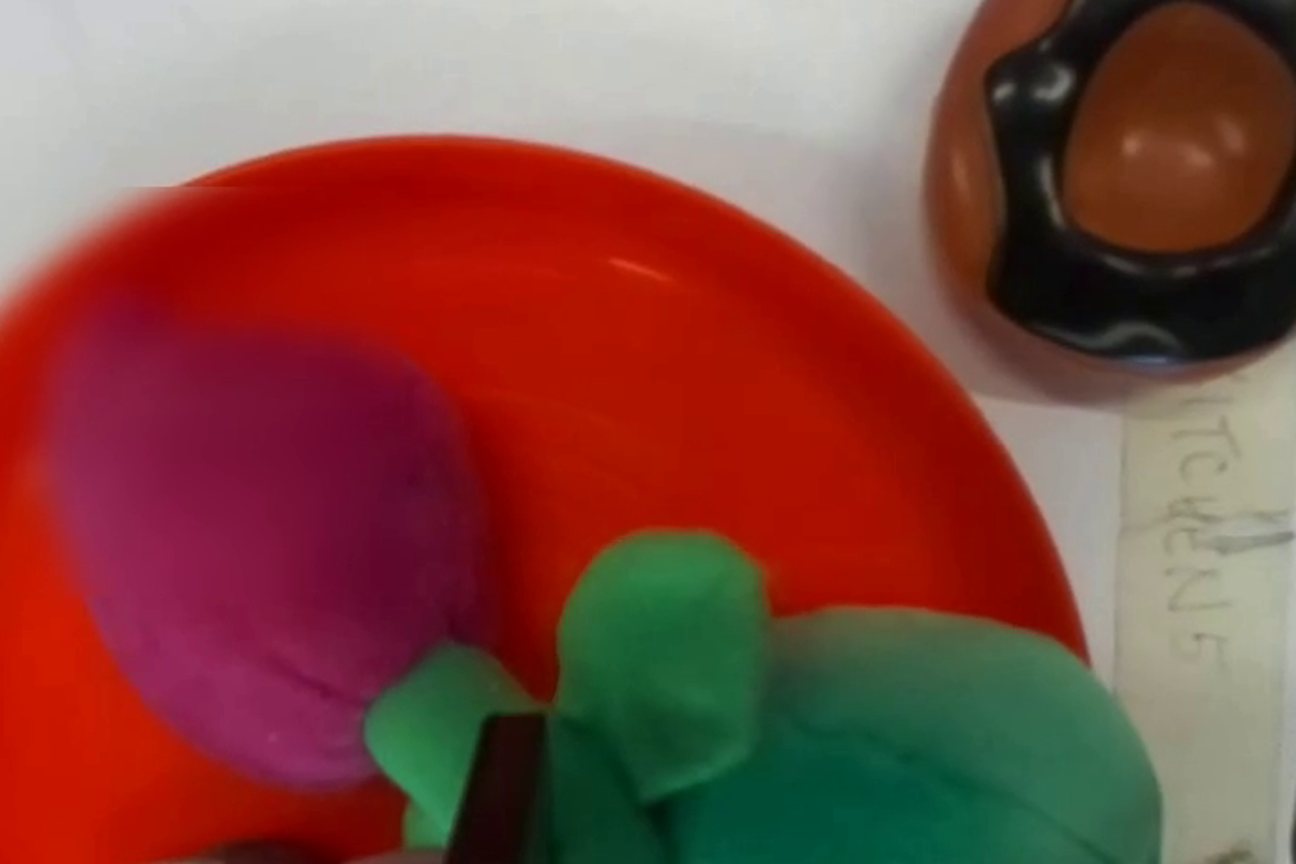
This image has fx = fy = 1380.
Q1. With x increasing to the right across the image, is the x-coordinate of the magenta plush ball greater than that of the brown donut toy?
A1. no

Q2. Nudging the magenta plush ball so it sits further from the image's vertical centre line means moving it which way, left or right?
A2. left

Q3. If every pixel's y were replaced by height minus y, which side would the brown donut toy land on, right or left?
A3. right

